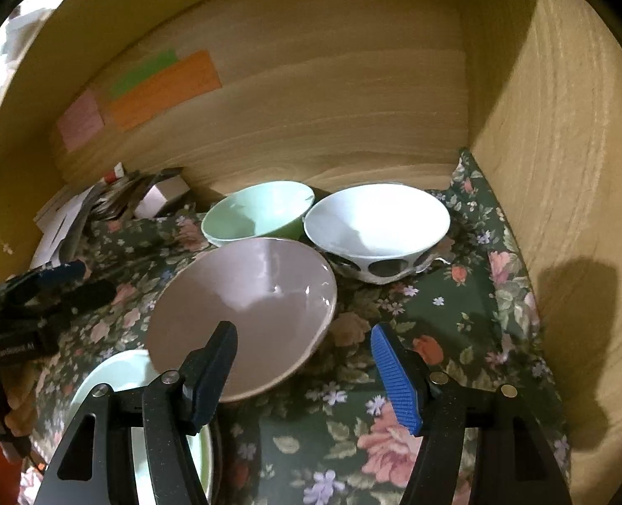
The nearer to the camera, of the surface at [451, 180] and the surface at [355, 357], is the surface at [355, 357].
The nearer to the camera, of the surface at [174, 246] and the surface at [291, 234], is the surface at [291, 234].
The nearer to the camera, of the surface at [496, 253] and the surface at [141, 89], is the surface at [496, 253].
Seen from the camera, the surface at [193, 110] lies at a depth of 29 cm.
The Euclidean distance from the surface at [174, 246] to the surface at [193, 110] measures 20 cm.
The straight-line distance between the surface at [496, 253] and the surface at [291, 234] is 21 cm.
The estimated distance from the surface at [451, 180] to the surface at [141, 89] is 47 cm.
